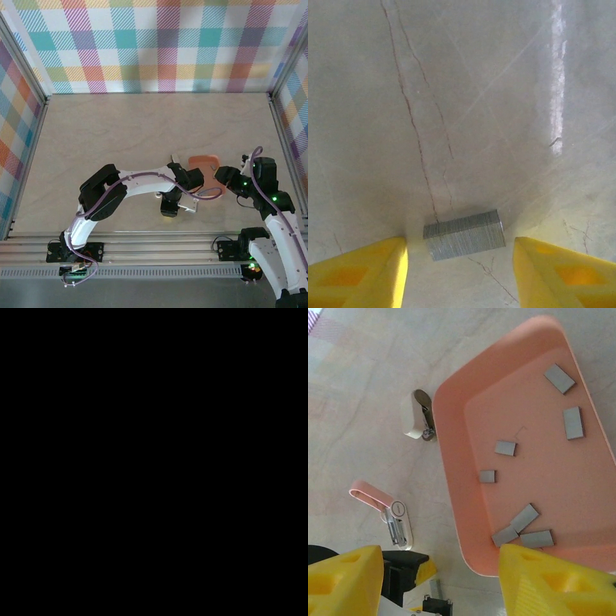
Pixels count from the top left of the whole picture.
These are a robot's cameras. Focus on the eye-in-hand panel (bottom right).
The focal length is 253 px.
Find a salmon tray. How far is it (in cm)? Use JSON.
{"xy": [457, 500], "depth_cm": 23.5}
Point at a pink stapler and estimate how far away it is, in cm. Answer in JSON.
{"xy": [384, 510], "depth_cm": 34.2}
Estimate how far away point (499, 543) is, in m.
0.238
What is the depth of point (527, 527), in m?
0.221
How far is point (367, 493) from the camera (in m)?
0.315
